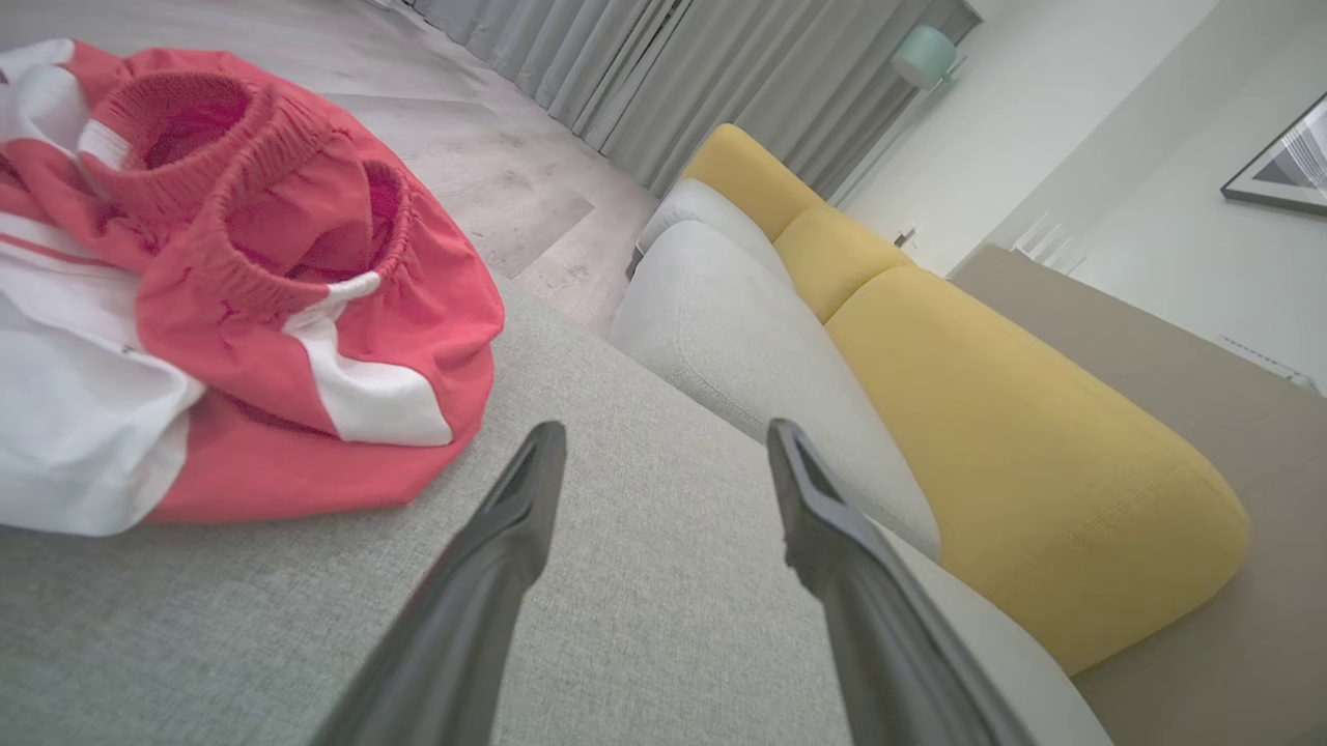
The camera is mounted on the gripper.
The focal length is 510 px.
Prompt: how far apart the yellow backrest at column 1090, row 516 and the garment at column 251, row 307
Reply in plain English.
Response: That's roughly 93.3 cm.

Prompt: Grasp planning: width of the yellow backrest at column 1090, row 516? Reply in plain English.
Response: Approximately 39.7 cm.

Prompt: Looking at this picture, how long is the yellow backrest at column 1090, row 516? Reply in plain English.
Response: Probably 111.3 cm.

